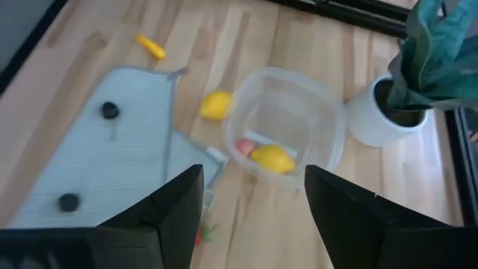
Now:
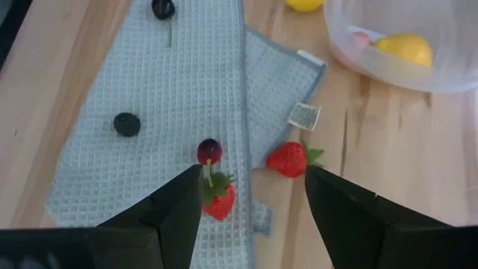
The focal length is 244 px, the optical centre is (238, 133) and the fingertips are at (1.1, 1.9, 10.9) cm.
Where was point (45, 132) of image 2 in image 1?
out of view
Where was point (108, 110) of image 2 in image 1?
[56, 190]
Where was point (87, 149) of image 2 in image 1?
[31, 223]
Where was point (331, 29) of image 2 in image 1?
[227, 138]
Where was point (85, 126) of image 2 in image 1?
[33, 203]
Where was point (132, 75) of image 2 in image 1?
[79, 162]
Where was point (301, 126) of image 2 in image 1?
[203, 206]
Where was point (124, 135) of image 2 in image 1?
[66, 211]
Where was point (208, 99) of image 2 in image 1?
[136, 182]
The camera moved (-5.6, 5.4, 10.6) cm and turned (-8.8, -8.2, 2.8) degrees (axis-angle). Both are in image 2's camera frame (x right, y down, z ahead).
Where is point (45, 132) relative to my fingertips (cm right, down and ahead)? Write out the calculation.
In image 1: out of view, so can't triangulate
Depth by eye ≈ 23.7 cm
Right of the camera ≈ -19.0 cm
Down from the camera ≈ -0.1 cm
Offset = (right, down, depth) − fingertips = (-19.0, -0.1, 23.7) − (1.1, 1.9, 10.9) = (-20.1, -2.0, 12.8) cm
Would closing now pinch that exact spot? no
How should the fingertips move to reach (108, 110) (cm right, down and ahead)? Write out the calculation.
In image 1: (56, 190)
Lens distortion: small
Corrected for the turn = (56, 190) rotated by (8.8, 8.2, -2.8) degrees = (111, 155)
Shift in y = 155 − 110 = 45 px
Pixels from centre = 155 − 133 = 22 px
Depth = (focal length × move down − pixels from centre × move ahead) ÷ shift = (244 × 5.4 − 22 × 10.6) ÷ 45 = (1317.6 − 233.2) ÷ 45 = 1084.4 ÷ 45 = 24.1 cm
Right of the camera = (x − centre x) × depth ÷ focal length = (108 − 238) × 24.1 ÷ 244 = -12.8 cm
Down from the camera = (y − centre y) × depth ÷ focal length = (110 − 133) × 24.1 ÷ 244 = -2.3 cm
Offset = (right, down, depth) − fingertips = (-12.8, -2.3, 24.1) − (1.1, 1.9, 10.9) = (-13.9, -4.2, 13.2) cm
Would closing now pinch that exact spot? no
